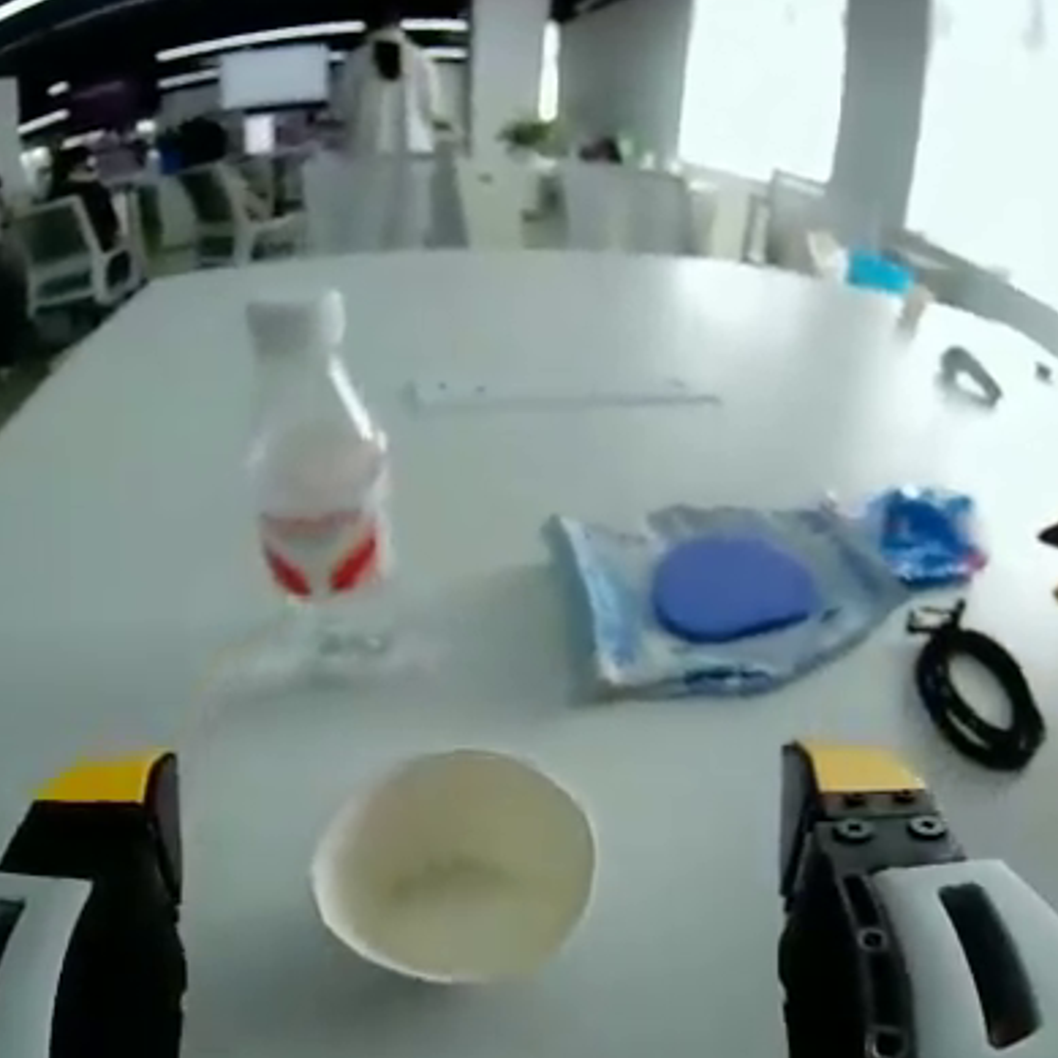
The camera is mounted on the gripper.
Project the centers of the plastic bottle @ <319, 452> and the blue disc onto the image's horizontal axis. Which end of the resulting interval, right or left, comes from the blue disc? right
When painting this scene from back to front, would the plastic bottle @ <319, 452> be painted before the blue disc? no
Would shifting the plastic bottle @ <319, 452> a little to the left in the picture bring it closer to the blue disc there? no
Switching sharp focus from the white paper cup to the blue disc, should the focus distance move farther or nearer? farther
